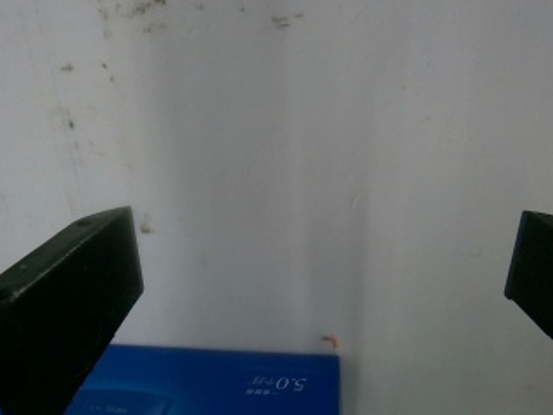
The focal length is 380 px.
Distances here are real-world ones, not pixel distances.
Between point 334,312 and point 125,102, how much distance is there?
0.177 meters

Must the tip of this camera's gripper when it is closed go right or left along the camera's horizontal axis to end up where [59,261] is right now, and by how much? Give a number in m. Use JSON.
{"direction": "left", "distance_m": 0.051}

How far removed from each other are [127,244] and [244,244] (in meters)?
0.143

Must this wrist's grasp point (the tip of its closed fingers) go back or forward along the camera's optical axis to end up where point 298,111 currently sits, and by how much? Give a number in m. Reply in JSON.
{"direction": "forward", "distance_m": 0.091}

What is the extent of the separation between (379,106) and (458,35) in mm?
50

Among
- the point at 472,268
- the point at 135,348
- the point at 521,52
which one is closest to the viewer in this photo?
the point at 521,52

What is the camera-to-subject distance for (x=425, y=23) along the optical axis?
0.183 meters

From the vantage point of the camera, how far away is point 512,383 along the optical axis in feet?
0.747

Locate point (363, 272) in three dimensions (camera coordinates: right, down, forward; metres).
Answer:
(0.052, 0.039, 0.223)

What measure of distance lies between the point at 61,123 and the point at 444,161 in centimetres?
22.4

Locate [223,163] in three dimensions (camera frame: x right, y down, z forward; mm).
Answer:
(-30, -26, 219)

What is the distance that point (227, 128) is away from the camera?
213 millimetres

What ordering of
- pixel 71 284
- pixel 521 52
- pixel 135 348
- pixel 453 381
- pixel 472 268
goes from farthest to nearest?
pixel 135 348 → pixel 453 381 → pixel 472 268 → pixel 521 52 → pixel 71 284

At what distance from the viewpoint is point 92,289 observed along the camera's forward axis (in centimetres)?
7.6

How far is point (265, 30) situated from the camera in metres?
0.196

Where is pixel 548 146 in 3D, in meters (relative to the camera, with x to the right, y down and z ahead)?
(0.141, -0.032, 0.189)

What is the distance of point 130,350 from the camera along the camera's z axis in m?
0.259

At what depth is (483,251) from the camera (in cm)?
20.9

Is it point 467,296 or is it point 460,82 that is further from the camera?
point 467,296

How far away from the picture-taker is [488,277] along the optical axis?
0.697ft

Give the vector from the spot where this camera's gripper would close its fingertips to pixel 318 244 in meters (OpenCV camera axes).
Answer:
(0.013, 0.014, 0.110)

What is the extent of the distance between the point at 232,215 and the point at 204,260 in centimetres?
3.6

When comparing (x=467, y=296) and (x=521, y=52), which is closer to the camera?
(x=521, y=52)

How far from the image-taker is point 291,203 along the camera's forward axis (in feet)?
0.718

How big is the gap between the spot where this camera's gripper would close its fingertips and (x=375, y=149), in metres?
0.107

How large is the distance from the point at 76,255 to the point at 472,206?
0.197 m

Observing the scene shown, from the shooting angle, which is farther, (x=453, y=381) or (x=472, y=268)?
(x=453, y=381)
